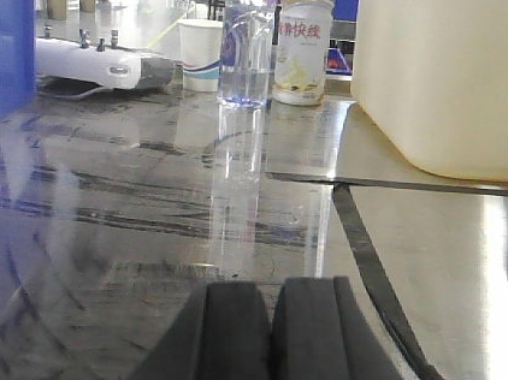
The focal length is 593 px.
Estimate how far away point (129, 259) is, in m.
0.323
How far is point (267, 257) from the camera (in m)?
0.340
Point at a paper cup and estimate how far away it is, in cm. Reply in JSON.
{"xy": [200, 55], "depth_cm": 71.8}
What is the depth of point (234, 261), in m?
0.331
